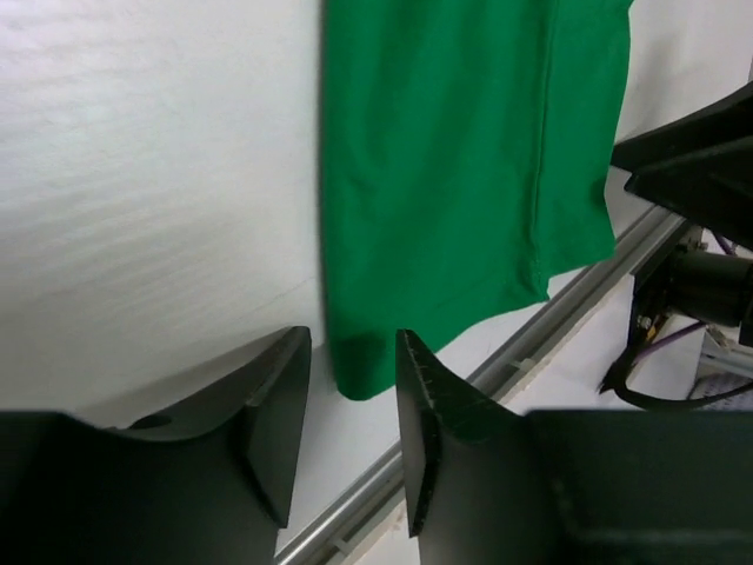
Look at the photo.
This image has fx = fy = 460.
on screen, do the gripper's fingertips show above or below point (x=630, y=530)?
The gripper's fingertips appear above point (x=630, y=530) in the photo.

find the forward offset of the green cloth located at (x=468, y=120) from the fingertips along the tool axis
Around 8.1 cm forward.

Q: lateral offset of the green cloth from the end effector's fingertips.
It's 4.4 cm to the right.

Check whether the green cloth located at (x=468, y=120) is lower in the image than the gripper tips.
No.

